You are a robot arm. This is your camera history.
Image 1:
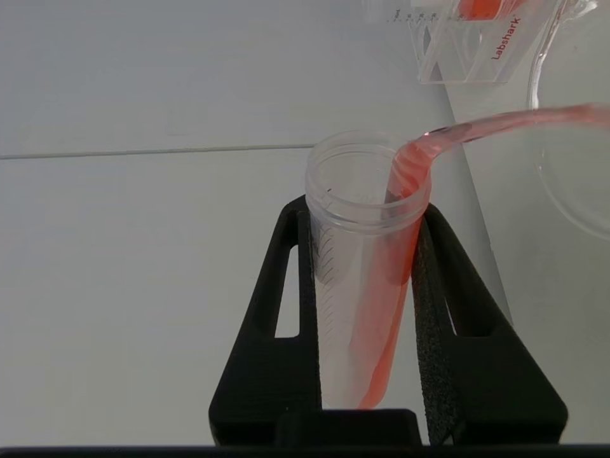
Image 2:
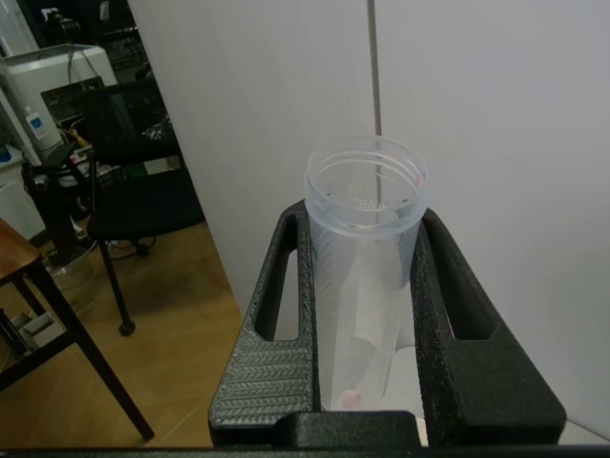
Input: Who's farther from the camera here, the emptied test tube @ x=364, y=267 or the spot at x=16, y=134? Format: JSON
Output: {"estimate": "spot at x=16, y=134"}
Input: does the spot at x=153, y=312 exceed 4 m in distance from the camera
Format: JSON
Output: {"estimate": false}
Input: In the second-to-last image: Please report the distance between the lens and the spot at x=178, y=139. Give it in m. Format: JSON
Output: {"estimate_m": 0.423}
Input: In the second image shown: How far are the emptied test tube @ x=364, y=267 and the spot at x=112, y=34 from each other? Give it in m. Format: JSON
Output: {"estimate_m": 3.225}
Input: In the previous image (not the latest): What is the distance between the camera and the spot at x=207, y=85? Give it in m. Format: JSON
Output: {"estimate_m": 0.448}
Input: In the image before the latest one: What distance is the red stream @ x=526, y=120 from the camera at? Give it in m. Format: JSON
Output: {"estimate_m": 0.293}
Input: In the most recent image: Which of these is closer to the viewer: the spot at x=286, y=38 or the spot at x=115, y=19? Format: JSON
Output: {"estimate": "spot at x=286, y=38"}
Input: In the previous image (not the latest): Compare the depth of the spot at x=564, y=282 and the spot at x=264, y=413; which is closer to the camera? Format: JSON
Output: {"estimate": "spot at x=264, y=413"}
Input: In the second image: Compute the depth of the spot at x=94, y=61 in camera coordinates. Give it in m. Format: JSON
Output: {"estimate_m": 2.651}
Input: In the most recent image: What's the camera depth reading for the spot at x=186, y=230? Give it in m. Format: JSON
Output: {"estimate_m": 2.376}
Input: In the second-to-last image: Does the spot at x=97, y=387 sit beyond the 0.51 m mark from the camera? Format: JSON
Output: {"estimate": false}
